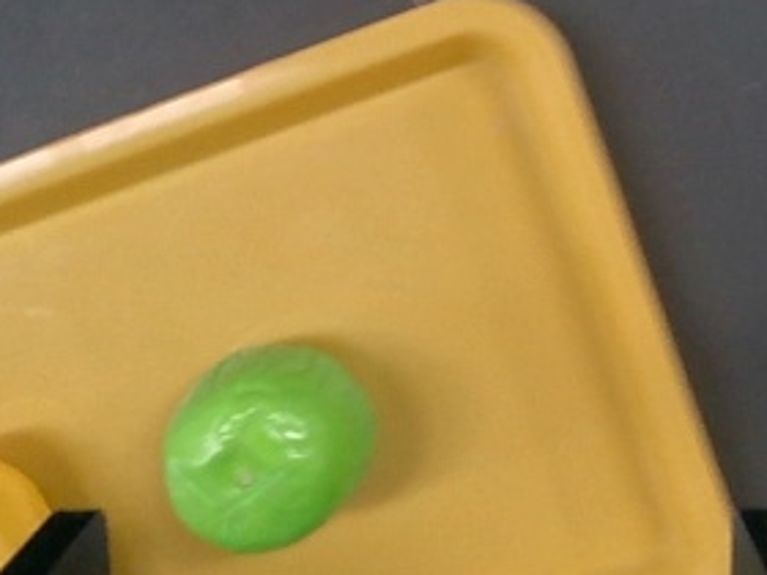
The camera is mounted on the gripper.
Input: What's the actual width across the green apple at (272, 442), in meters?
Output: 0.078 m
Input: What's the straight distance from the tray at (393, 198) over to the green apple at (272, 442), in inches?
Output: 4.3 in
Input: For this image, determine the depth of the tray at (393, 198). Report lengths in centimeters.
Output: 42.9 cm
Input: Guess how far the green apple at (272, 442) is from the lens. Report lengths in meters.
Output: 0.373 m
